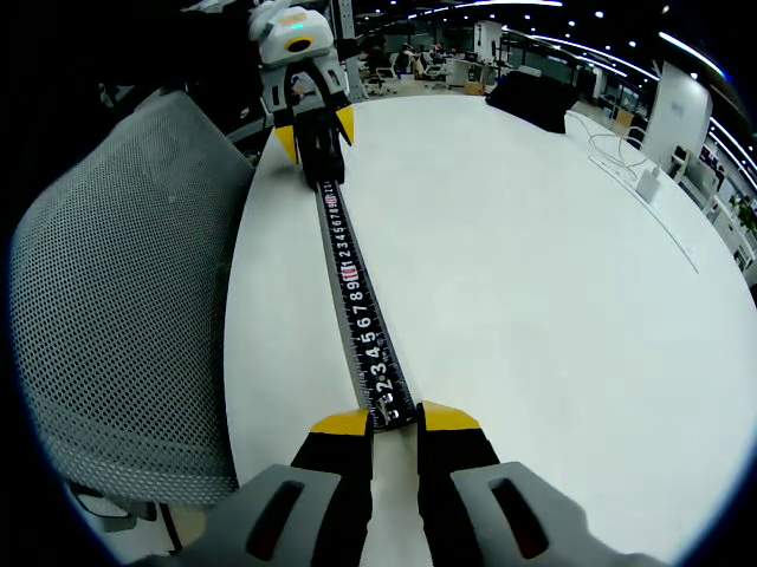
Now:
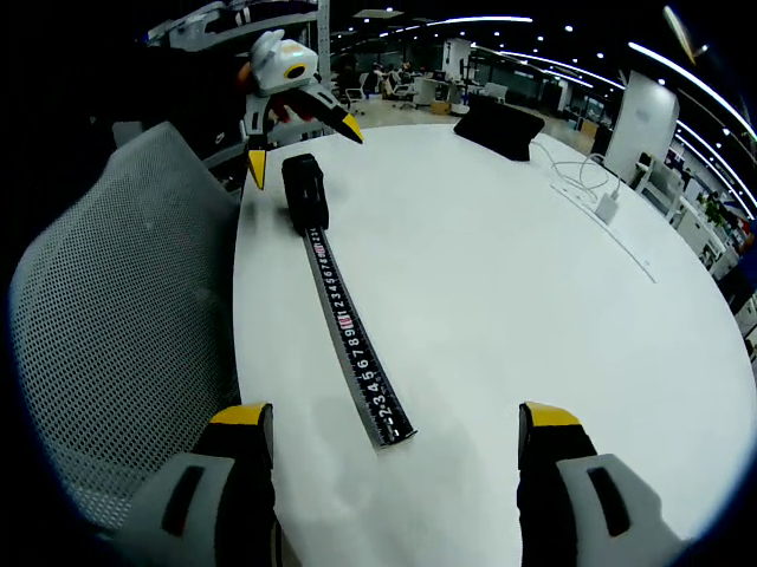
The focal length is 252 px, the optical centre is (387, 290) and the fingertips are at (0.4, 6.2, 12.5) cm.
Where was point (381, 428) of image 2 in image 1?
[376, 406]
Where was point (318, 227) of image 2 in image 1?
[332, 180]
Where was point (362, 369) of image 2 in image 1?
[362, 329]
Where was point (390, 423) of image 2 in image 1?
[389, 400]
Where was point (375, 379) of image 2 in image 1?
[376, 342]
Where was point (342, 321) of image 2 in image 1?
[345, 273]
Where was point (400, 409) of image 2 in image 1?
[403, 383]
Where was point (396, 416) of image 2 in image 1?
[398, 392]
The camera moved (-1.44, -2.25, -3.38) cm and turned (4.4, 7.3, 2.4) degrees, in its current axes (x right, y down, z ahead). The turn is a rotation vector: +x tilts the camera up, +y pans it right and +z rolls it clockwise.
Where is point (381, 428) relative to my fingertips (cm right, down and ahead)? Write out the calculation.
Same point in image 1: (376, 406)
Lens distortion: noticeable, but triangulation still works here
With the camera's turn undone = (376, 406) rotated by (-4.4, -7.3, -2.4) degrees = (348, 433)
Shift in x = 348 - 381 = -33 px
Pixels from centre = 348 - 387 = -39 px
Depth = (focal length × move right - pixels from centre × move ahead) / shift = (252 × (-1.44) - (-39) × (-3.38)) / (-33) = (-362.88 - 131.82) / (-33) = -494.7 / (-33) = 15.0 cm
Right of the camera ≈ -0.4 cm
Down from the camera ≈ 9.3 cm
Offset = (right, down, depth) - fingertips = (-0.4, 9.3, 15.0) - (0.4, 6.2, 12.5) = (-0.8, 3.1, 2.5) cm
Between the fingers? no
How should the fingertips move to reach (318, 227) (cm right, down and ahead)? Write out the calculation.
Same point in image 1: (332, 180)
Lens distortion: too large to triangulate
Depth by eye ≈ 28.6 cm
Right of the camera ≈ -8.2 cm
Down from the camera ≈ -7.5 cm
Offset = (right, down, depth) - fingertips = (-8.2, -7.5, 28.6) - (0.4, 6.2, 12.5) = (-8.6, -13.7, 16.1) cm
Between the fingers? no
